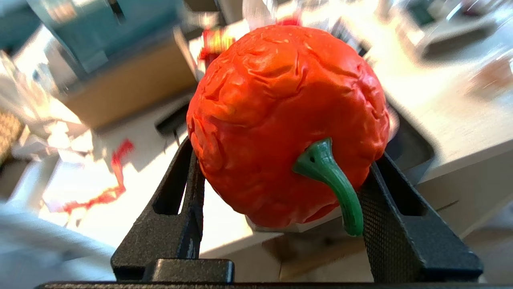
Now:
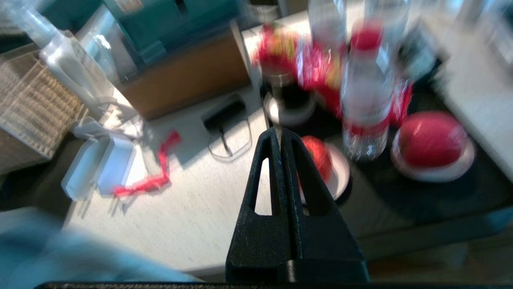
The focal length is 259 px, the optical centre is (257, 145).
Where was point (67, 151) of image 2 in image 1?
[8, 176]
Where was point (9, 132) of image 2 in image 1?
out of view
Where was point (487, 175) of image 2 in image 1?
[409, 139]
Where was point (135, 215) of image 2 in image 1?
[92, 227]
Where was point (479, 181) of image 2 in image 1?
[403, 145]
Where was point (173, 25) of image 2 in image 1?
[114, 34]
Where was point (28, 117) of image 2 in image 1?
out of view
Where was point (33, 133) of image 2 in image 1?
out of view
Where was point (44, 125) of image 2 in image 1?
out of view
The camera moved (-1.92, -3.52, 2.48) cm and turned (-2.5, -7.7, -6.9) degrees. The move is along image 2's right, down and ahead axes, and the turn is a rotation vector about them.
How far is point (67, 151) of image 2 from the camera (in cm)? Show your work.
Same point in image 1: (8, 176)
Lens distortion: small
Without the rotation = (8, 176) rotated by (2.5, 7.7, 6.9) degrees = (67, 137)
Parallax in y = 137 − 151 = -14 px
Pixels from centre = 137 − 145 = -8 px
Depth = (focal length × move down − pixels from centre × move ahead) / parallax = (259 × (-3.52) − (-8) × 2.48) / (-14) = (-911.68 − (-19.84)) / (-14) = -891.84 / (-14) = 63.7 cm
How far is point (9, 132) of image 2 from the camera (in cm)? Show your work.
Same point in image 1: out of view, so can't triangulate
Depth ≈ 56.6 cm
